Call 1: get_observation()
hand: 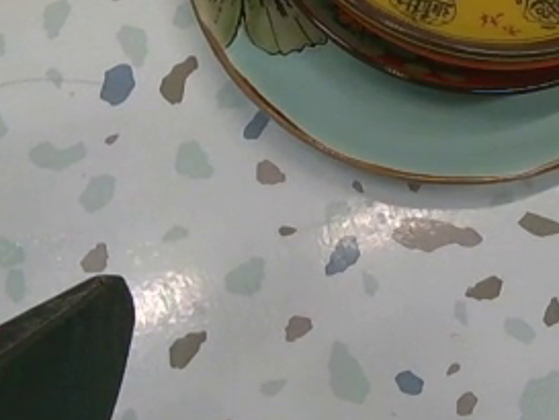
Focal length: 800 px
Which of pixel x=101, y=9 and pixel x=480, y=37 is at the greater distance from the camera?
Pixel x=101, y=9
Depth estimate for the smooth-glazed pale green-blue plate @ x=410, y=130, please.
26.9 cm
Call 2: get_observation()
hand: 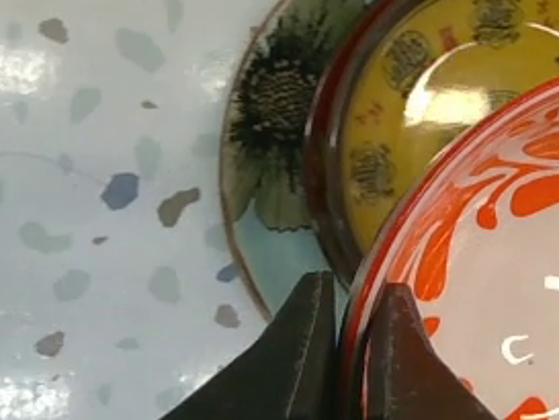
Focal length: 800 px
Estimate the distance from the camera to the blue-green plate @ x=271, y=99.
31.1 cm
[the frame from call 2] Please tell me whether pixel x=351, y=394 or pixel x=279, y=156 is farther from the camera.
Pixel x=279, y=156
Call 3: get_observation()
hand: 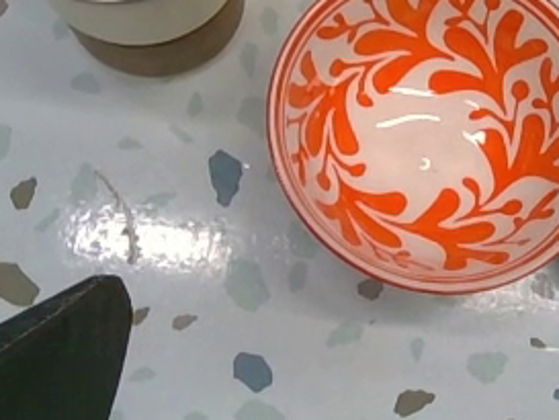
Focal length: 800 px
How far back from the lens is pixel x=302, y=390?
29.5 cm
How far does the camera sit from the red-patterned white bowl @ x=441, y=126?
29.8 cm
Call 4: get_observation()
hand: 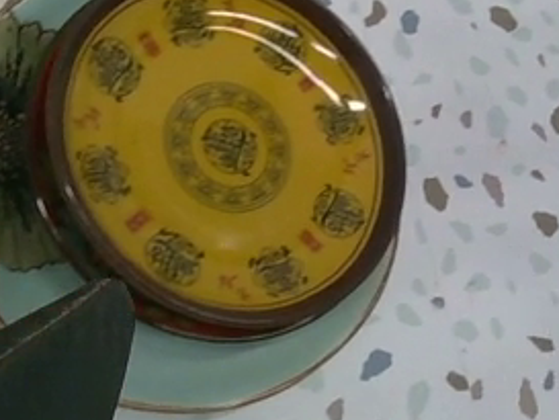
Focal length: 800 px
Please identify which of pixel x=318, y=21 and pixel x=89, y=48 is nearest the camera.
Pixel x=89, y=48
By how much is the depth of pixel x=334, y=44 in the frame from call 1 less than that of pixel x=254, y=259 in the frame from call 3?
4.8 cm
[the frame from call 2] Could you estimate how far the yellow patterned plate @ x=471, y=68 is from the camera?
29.3 cm
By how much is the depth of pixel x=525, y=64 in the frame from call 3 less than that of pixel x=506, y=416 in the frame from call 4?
12.7 cm
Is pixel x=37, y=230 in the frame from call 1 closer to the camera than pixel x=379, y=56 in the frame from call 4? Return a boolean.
True
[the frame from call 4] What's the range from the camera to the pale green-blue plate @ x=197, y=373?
32.5 cm
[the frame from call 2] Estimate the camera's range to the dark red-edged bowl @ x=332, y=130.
27.2 cm
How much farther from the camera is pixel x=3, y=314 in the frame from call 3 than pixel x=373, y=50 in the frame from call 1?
5.1 cm
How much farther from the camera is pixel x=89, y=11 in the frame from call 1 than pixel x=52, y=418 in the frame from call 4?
18.7 cm
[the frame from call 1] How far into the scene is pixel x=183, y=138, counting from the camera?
29.5 cm
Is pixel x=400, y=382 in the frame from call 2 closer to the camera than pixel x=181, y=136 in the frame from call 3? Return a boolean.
True
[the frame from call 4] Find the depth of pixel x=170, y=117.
32.2 cm
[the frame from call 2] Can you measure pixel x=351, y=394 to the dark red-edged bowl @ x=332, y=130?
18.6 cm
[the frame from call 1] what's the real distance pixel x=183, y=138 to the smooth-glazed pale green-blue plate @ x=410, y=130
8.3 cm
